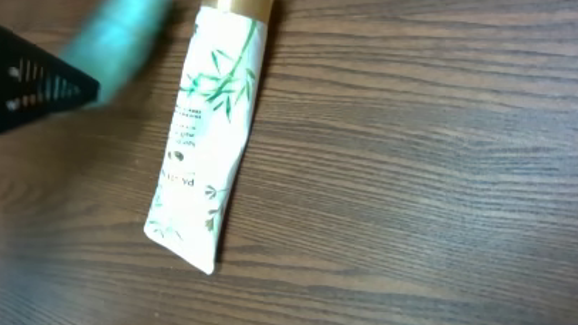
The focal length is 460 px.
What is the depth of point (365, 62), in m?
0.302
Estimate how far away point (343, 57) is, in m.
0.310
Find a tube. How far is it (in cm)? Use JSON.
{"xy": [221, 74], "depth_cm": 31.4}
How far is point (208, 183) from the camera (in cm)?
33.8
